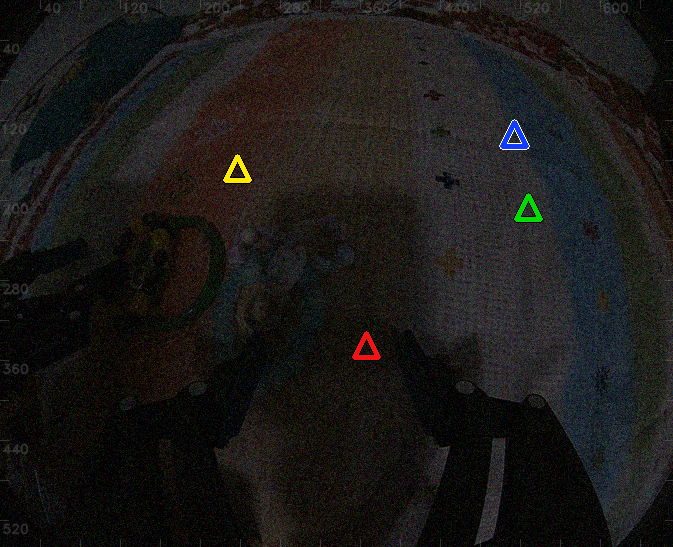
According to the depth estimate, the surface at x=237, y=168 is 162 mm from the camera.
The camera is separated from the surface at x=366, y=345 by 115 mm.
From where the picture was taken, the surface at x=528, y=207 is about 137 mm away.
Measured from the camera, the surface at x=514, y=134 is 167 mm away.
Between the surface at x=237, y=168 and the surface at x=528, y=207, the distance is 206 mm.
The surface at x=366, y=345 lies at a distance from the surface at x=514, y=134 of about 224 mm.
